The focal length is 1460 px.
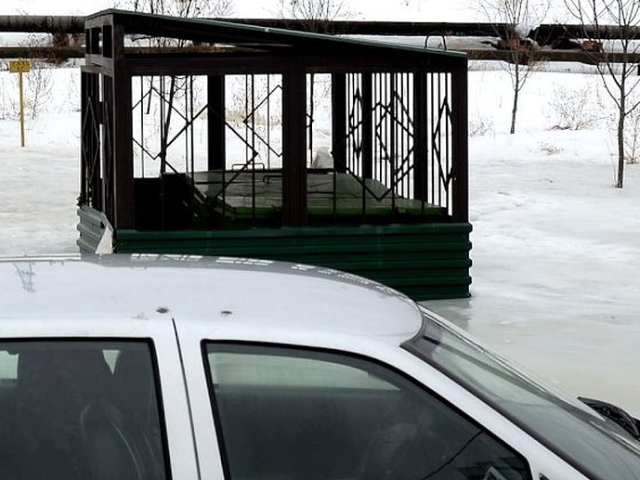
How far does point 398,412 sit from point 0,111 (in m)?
25.5

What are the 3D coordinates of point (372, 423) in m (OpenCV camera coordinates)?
(0.13, 0.44, 3.51)

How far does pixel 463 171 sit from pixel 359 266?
105 centimetres

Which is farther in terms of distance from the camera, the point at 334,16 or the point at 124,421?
the point at 334,16

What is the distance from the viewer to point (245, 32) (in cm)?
1044

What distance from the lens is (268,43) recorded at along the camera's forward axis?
1076cm

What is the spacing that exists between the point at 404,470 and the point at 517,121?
24997 millimetres

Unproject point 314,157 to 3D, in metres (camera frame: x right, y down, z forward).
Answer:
(-0.07, -0.98, 17.46)

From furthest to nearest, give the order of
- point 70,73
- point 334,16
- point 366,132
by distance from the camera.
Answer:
point 334,16, point 70,73, point 366,132

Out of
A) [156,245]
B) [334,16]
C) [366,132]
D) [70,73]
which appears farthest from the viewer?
[334,16]

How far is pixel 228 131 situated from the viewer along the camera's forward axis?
2487 cm

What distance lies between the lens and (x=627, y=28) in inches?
775

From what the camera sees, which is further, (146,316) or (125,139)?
(125,139)

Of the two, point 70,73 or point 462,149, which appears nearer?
point 462,149

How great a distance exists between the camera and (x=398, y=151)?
16.6 m

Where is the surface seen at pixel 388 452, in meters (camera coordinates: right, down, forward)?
(0.16, 0.50, 3.45)

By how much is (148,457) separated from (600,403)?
190 cm

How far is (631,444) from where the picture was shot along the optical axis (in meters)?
4.03

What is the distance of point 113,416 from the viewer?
3.32 metres

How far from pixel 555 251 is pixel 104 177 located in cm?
500

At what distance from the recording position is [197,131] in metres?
26.2

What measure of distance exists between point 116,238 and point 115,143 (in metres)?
0.71

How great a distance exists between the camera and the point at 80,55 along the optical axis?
3163 cm
